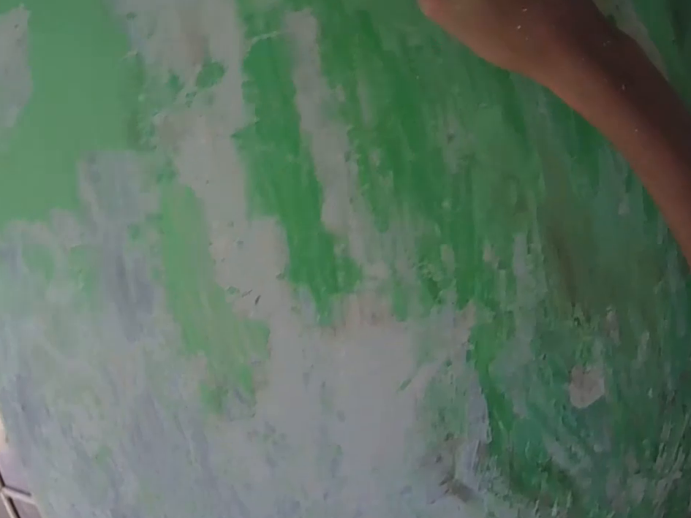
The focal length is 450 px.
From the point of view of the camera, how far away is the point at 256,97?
23.0 cm

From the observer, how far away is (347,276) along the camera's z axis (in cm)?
24.1

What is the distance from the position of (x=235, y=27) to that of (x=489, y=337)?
0.711ft

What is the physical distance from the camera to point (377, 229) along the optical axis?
0.235 metres

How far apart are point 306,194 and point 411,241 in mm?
60

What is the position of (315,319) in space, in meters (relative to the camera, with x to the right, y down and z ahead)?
(-0.016, 0.033, 0.246)

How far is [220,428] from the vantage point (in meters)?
0.267

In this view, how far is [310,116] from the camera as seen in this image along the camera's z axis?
22.9cm

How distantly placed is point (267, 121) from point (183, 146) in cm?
5.1

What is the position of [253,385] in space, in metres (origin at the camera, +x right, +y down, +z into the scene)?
(-0.054, 0.076, 0.258)

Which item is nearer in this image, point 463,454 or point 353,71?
point 353,71

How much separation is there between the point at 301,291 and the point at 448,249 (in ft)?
0.272

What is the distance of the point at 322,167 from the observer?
233mm

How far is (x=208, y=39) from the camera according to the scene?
0.226 meters

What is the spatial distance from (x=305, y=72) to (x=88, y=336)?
8.86 inches

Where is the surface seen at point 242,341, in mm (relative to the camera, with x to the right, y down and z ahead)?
(-60, 48, 255)

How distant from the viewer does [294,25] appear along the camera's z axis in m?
0.220

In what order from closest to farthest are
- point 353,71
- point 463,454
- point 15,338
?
point 353,71, point 463,454, point 15,338

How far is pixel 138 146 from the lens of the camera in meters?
0.242

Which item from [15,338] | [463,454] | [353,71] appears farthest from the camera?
[15,338]

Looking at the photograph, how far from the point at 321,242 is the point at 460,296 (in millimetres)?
79

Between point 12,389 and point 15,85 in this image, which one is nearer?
point 15,85

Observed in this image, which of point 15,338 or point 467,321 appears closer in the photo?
point 467,321
